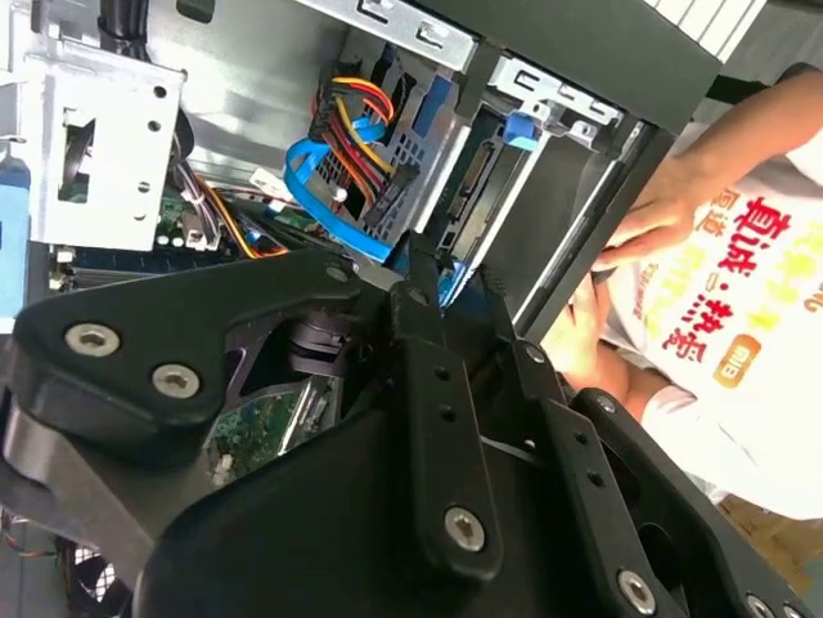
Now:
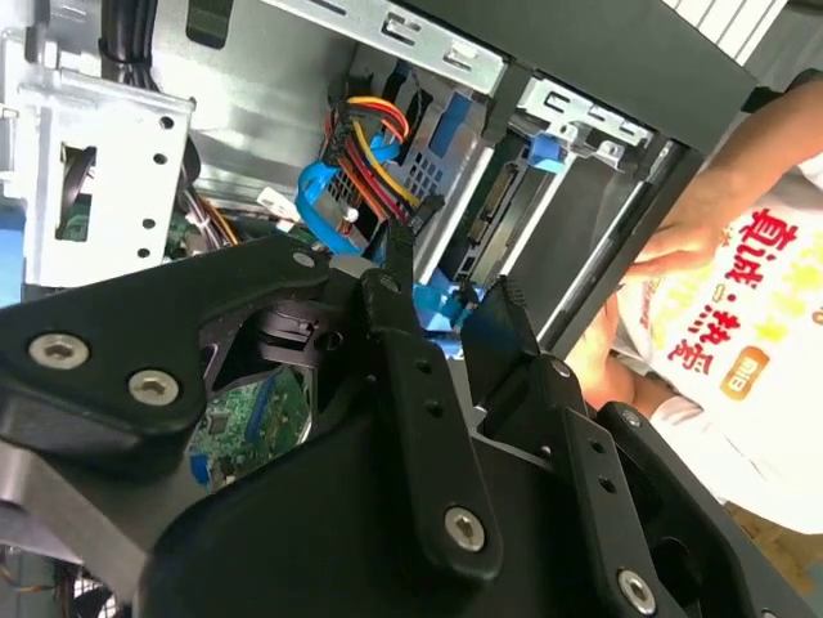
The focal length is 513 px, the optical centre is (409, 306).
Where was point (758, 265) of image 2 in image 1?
[751, 254]
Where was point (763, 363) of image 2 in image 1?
[755, 351]
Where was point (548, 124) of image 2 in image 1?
[521, 102]
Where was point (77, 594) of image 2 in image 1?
[78, 561]
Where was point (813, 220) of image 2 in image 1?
[807, 209]
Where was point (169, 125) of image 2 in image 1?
[162, 94]
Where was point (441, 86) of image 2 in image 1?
[424, 70]
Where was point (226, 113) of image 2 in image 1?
[222, 98]
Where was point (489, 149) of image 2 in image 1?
[466, 128]
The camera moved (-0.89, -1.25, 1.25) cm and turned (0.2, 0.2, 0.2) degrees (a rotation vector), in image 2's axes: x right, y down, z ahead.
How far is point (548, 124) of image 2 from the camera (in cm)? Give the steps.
Same point in image 1: (521, 102)
Lens distortion: small
With the camera's turn undone = (521, 102) rotated by (-0.2, -0.2, -0.2) degrees = (518, 104)
Disparity in x = 518 - 548 = -30 px
Pixels from centre = 518 - 409 = 109 px
Depth = (focal length · move right - pixels from centre · move ahead) / disparity = (513 · (-0.89) - 109 · 1.25) / (-30) = (-456.57 - 136.25) / (-30) = -592.82 / (-30) = 19.8 cm
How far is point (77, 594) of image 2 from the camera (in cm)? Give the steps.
Same point in image 1: (78, 561)
Lens distortion: small
With the camera's turn undone = (78, 561) rotated by (-0.2, -0.2, -0.2) degrees = (76, 565)
Disparity in y = 565 - 594 = -29 px
Pixels from centre = 565 - 306 = 259 px
Depth = (focal length · move down - pixels from centre · move ahead) / disparity = (513 · (-1.25) - 259 · 1.25) / (-29) = (-641.25 - 323.75) / (-29) = -965 / (-29) = 33.3 cm
